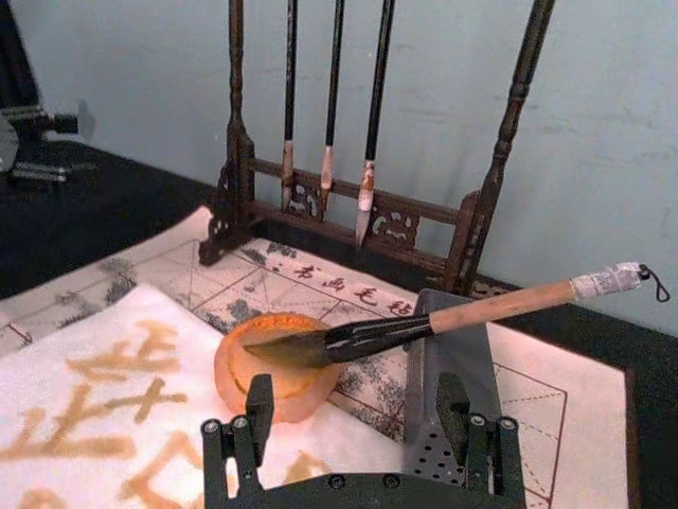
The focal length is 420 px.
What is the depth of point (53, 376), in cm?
29.9
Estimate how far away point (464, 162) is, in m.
0.441
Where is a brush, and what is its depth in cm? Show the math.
Pixel: (350, 341)
Endpoints: (265, 359), (649, 276)
Span in pixels = √((649 - 265)² + (359 - 276)²) = 393 px
Real span ≈ 23.9 cm
Depth = focal length · real span / span in pixels = 420 · 23.9 / 393 = 25.5 cm
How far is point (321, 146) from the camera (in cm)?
52.8
